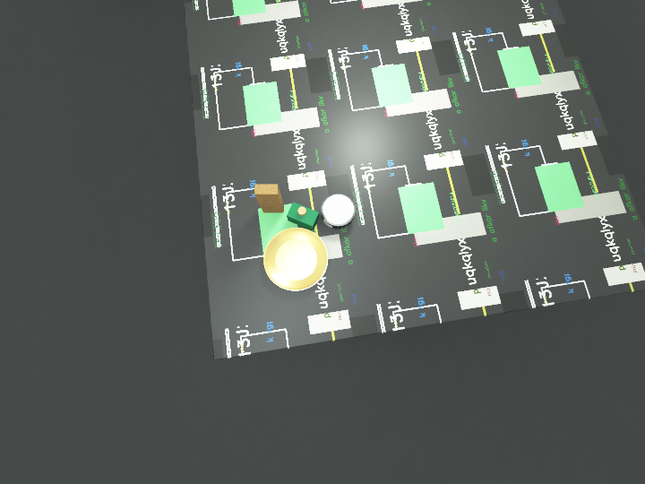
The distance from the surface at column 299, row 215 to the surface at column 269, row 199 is 3.6 inches.
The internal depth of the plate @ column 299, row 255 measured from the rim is 0.5 inches.
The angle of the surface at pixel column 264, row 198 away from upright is 1 deg.
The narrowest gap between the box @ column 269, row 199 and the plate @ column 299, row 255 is 1.9 inches.
